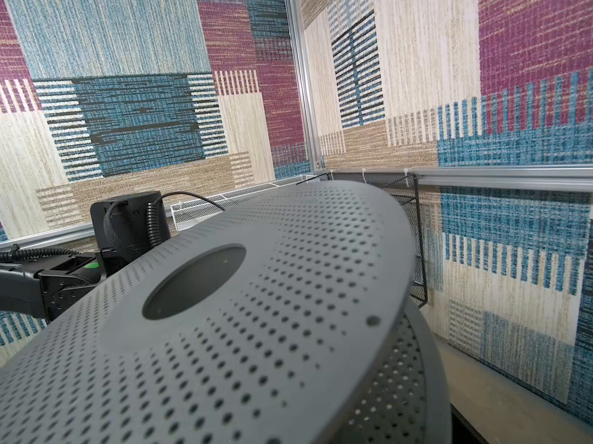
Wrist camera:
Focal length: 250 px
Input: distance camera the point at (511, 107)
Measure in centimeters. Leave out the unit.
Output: 40.9
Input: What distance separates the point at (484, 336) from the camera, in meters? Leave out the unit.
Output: 0.552
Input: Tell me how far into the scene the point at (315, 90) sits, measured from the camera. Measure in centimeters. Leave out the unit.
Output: 80.4
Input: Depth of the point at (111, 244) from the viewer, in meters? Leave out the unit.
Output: 0.251
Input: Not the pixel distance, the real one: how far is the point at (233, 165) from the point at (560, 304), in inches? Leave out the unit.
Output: 30.4
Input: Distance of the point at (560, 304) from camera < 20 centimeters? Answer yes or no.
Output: no
